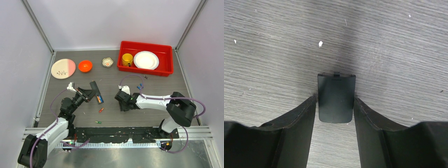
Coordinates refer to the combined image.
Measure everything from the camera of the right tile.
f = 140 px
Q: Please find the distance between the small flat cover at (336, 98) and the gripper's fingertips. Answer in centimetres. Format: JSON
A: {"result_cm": 0.9}
